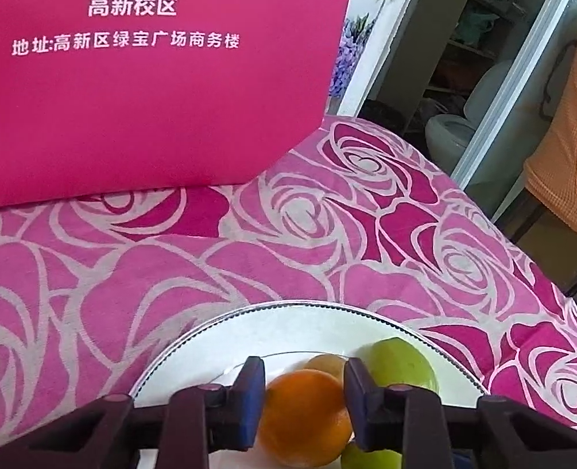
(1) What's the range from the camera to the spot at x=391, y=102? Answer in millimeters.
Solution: 2041
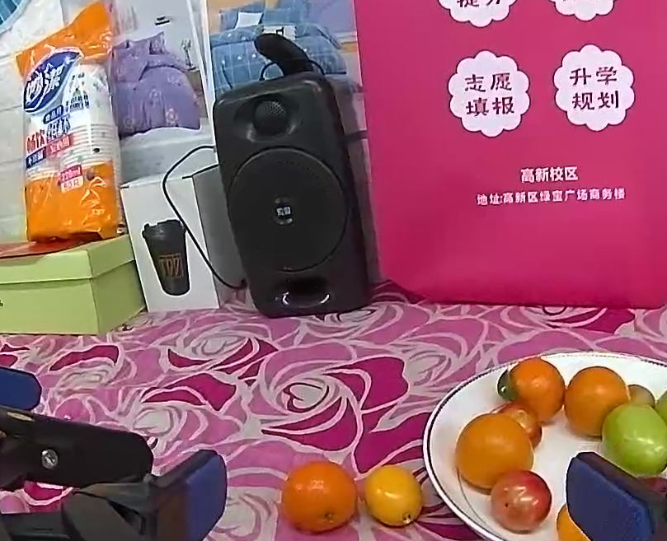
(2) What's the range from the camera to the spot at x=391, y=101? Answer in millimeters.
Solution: 514
